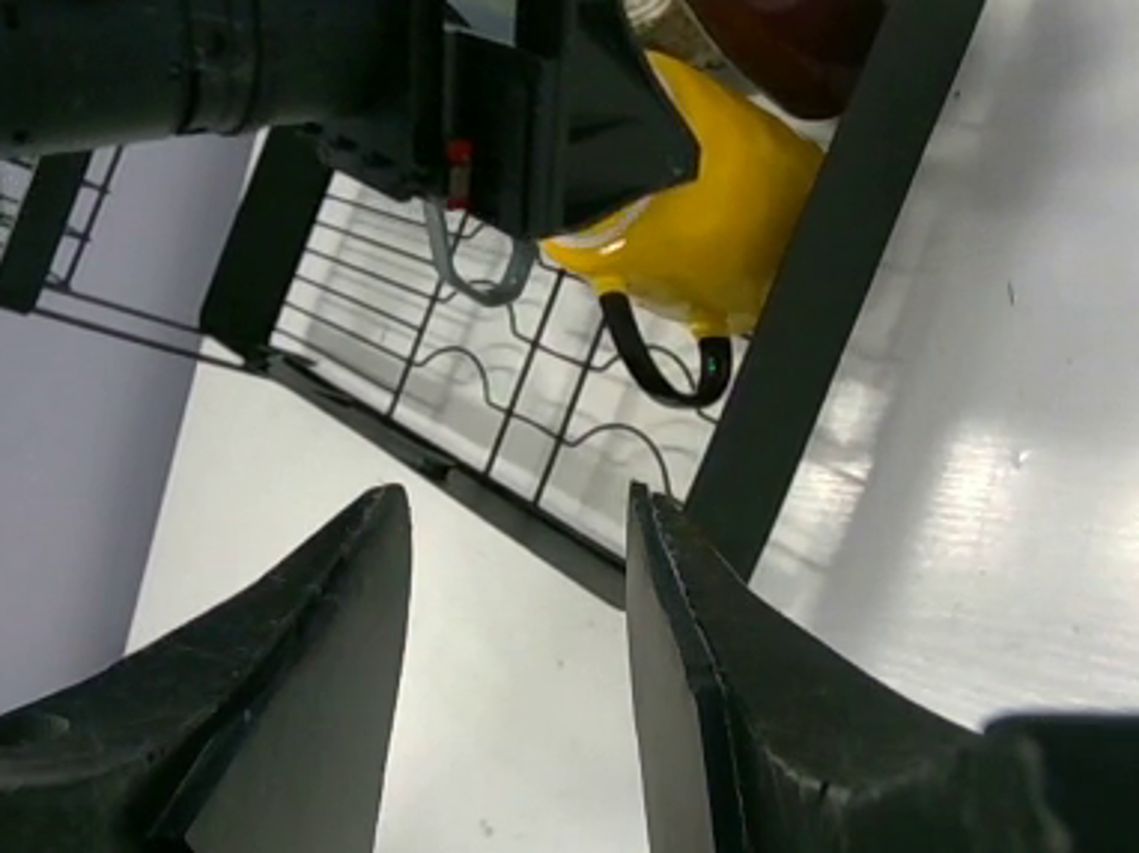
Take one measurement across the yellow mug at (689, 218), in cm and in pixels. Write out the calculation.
Real span ≈ 10.1 cm
Edge pixels: (616, 348), (755, 105)
Span in the image = √((755 - 616)² + (348 - 105)²) = 280 px
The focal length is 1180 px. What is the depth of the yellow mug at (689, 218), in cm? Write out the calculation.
Depth = focal length × real span / span in the image = 1180 × 10.1 / 280 = 42.6 cm
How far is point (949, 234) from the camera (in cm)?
43.6
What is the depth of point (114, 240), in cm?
83.5
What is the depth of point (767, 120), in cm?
43.0
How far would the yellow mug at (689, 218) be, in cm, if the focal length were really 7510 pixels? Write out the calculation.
Depth = focal length × real span / span in the image = 7510 × 10.1 / 280 = 270.9 cm
